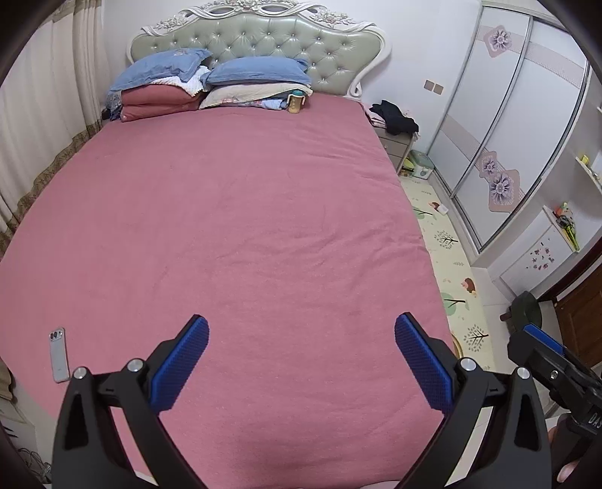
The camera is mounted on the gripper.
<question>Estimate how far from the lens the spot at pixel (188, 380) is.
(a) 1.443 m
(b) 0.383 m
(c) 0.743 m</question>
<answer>(b) 0.383 m</answer>
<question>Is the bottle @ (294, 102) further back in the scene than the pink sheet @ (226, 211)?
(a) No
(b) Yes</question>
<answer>(b) Yes</answer>
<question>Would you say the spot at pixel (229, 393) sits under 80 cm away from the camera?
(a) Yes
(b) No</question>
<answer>(a) Yes</answer>
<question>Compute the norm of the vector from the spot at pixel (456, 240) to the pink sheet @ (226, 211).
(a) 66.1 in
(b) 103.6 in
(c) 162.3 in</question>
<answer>(a) 66.1 in</answer>
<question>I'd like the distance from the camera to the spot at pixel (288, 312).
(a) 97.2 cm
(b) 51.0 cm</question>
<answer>(b) 51.0 cm</answer>
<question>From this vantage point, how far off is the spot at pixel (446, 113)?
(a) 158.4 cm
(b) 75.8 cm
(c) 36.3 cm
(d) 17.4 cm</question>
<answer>(a) 158.4 cm</answer>
